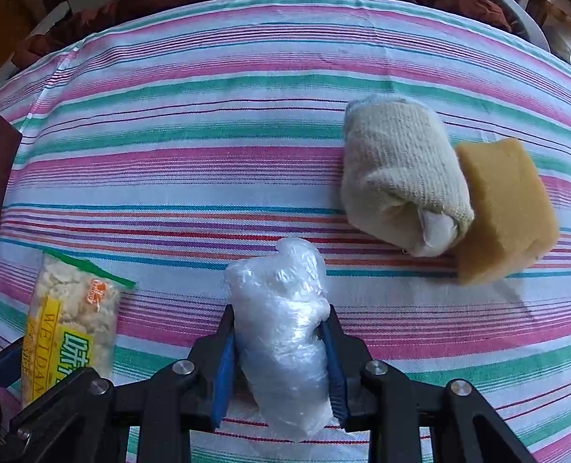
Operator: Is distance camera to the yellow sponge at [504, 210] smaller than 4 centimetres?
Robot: Nope.
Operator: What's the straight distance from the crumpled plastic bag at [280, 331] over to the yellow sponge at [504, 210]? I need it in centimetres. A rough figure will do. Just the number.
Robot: 10
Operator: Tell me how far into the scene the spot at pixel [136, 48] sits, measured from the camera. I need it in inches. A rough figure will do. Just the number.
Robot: 8
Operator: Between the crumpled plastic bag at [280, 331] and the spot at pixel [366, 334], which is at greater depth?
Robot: spot at pixel [366, 334]
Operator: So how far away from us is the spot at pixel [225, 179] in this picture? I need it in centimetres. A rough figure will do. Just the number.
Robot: 15
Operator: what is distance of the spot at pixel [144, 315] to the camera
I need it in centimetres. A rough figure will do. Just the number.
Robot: 13
